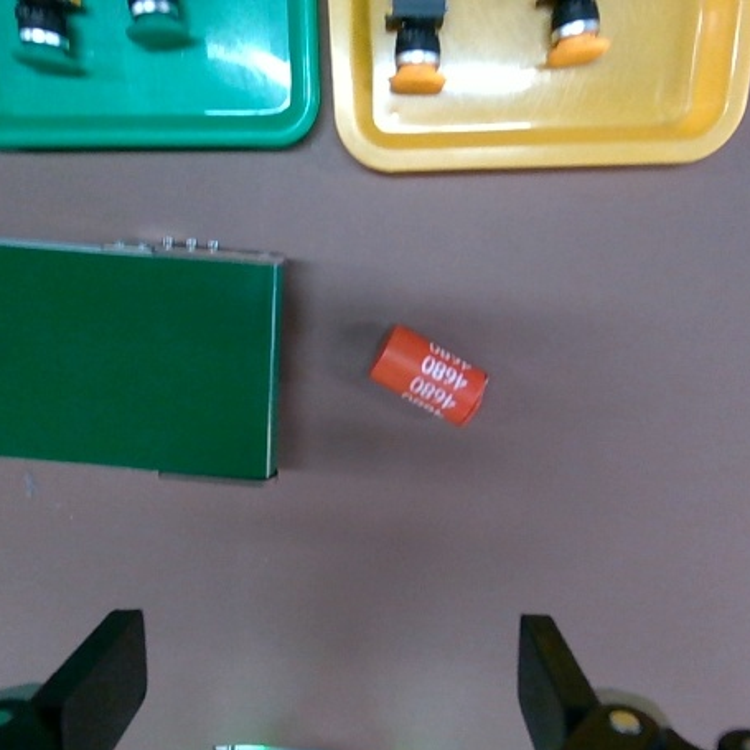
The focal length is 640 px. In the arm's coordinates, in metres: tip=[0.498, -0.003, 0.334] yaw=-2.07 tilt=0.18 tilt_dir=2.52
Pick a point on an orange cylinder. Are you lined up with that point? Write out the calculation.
Orange cylinder: at (414, 366)
Where the gripper would land: (370, 348)
Error right in the picture ≈ 0.032 m
Error up in the picture ≈ -0.005 m
Picture right, in the arm's axes = (cos(yaw), sin(yaw)) = (cos(-2.07), sin(-2.07)) = (-0.479, -0.878)
Picture up, in the arm's axes = (-sin(yaw), cos(yaw)) = (0.878, -0.479)
Move = error right × picture right + error up × picture up = 0.032 × (-0.479, -0.878) + (-0.005) × (0.878, -0.479) = (-0.020, -0.026) m
New position = tip + move = (0.498, -0.003) + (-0.020, -0.026) = (0.478, -0.029) m
Distance to move = √((-0.020)² + (-0.026)²) = 0.033 m
Lined up (within 0.02 m)? 0.033 ≥ 0.02, so no
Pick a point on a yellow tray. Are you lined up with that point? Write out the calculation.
Yellow tray: at (663, 99)
Where the gripper would land: (370, 348)
Error right in the picture ≈ 0.202 m
Error up in the picture ≈ 0.173 m
Picture right, in the arm's axes = (cos(yaw), sin(yaw)) = (cos(-2.07), sin(-2.07)) = (-0.479, -0.878)
Picture up, in the arm's axes = (-sin(yaw), cos(yaw)) = (0.878, -0.479)
Move = error right × picture right + error up × picture up = 0.202 × (-0.479, -0.878) + 0.173 × (0.878, -0.479) = (0.055, -0.260) m
New position = tip + move = (0.498, -0.003) + (0.055, -0.260) = (0.553, -0.263) m
Distance to move = √(0.055² + (-0.260)²) = 0.266 m
Lined up (within 0.02 m)? 0.266 ≥ 0.02, so no
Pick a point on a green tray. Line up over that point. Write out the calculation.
Green tray: at (238, 89)
Where the gripper would land: (370, 348)
Error right in the picture ≈ -0.087 m
Error up in the picture ≈ 0.181 m
Picture right, in the arm's axes = (cos(yaw), sin(yaw)) = (cos(-2.07), sin(-2.07)) = (-0.479, -0.878)
Picture up, in the arm's axes = (-sin(yaw), cos(yaw)) = (0.878, -0.479)
Move = error right × picture right + error up × picture up = -0.087 × (-0.479, -0.878) + 0.181 × (0.878, -0.479) = (0.201, -0.010) m
New position = tip + move = (0.498, -0.003) + (0.201, -0.010) = (0.699, -0.013) m
Distance to move = √(0.201² + (-0.010)²) = 0.201 m
Lined up already (within 0.02 m)? 0.201 ≥ 0.02, so no
